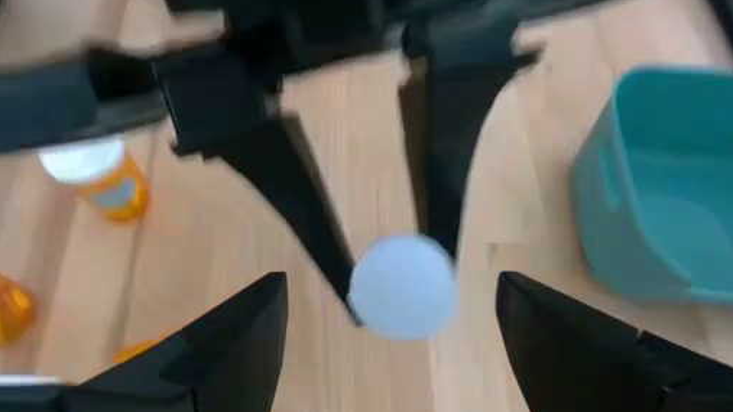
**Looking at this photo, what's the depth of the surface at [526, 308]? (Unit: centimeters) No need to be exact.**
roughly 9 centimeters

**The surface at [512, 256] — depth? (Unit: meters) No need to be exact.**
roughly 0.32 meters

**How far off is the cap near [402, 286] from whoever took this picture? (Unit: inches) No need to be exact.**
roughly 5 inches

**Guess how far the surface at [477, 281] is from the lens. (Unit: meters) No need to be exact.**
roughly 0.31 meters

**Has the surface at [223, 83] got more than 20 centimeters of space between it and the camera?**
no

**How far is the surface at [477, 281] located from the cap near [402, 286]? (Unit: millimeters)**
roughly 209 millimeters

